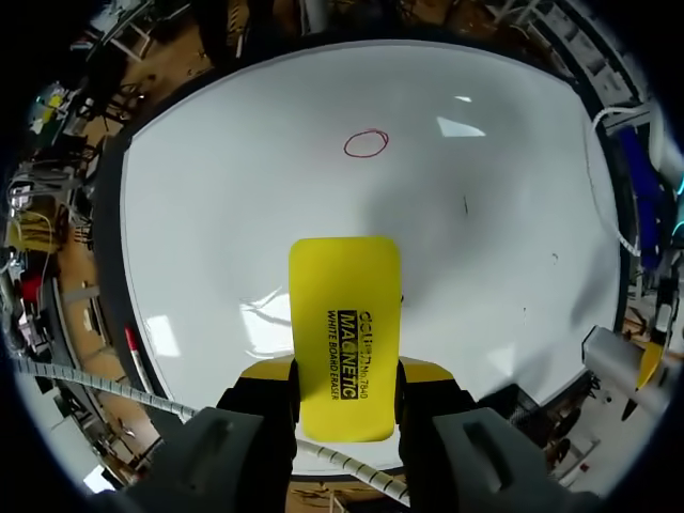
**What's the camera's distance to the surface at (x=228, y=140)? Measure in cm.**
20 centimetres

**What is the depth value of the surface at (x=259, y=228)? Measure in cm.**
20 centimetres

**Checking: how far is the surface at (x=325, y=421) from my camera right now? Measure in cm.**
9 centimetres

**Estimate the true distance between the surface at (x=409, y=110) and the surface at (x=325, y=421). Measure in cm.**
27 centimetres

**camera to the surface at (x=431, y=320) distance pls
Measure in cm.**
21 centimetres

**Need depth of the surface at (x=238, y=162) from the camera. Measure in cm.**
20 centimetres

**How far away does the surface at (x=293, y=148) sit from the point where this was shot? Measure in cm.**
20 centimetres

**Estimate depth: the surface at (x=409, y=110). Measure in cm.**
19 centimetres

